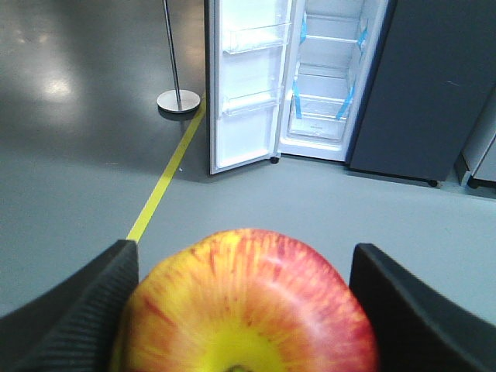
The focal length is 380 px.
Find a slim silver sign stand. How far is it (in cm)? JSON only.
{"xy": [178, 101], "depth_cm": 241.4}
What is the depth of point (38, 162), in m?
1.961
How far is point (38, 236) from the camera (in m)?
1.585
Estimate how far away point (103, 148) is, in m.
2.076
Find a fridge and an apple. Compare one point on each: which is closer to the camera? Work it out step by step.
Fridge: pixel (290, 62), depth ≈ 168.8 cm
Apple: pixel (246, 300), depth ≈ 9.1 cm
Comparison: 9.1 < 168.8
Answer: apple
